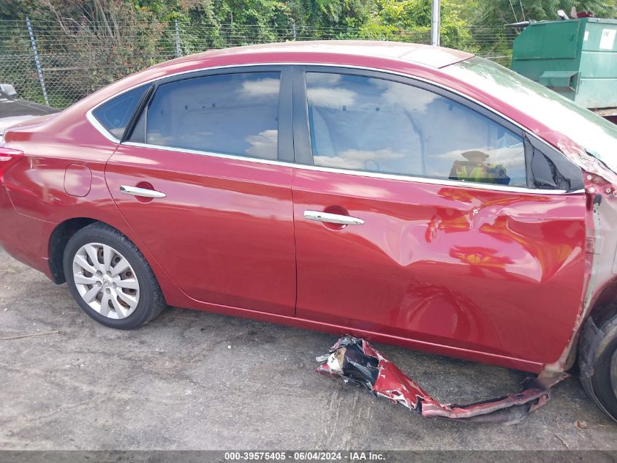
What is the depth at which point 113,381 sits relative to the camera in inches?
116

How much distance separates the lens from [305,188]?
2656mm

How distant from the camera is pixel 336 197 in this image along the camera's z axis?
260cm

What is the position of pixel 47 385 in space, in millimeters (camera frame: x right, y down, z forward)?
(-1445, 853, 2899)

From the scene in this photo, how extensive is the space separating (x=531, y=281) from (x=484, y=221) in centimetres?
34

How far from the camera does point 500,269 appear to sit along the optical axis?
7.84ft

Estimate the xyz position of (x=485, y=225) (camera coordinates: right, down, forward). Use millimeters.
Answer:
(809, -27, 2405)

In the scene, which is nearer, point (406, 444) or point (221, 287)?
point (406, 444)

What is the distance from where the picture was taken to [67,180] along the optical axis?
321 cm

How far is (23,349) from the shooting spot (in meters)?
3.24

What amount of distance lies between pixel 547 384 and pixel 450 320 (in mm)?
625

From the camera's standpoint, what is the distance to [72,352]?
320 cm

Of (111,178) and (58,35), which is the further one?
(58,35)

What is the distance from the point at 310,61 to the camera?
2781 mm

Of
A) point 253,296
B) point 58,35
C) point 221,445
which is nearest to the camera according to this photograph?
point 221,445

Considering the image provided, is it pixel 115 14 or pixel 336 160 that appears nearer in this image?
pixel 336 160

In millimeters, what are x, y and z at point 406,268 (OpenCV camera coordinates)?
(470, 179, 2526)

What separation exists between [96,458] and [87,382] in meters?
0.62

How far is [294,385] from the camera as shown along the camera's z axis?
290cm

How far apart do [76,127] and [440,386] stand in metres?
2.66

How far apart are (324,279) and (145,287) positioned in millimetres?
1208

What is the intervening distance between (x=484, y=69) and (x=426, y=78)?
0.58 meters

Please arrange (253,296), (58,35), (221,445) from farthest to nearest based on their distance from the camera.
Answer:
(58,35) → (253,296) → (221,445)
